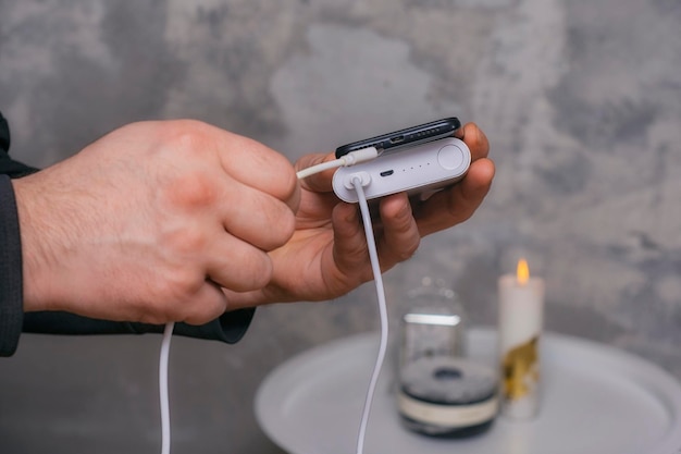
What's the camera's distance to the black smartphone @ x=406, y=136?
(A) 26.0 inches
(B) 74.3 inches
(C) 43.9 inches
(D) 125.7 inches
A

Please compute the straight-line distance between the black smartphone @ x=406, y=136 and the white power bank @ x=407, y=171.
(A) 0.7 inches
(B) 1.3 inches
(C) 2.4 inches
B

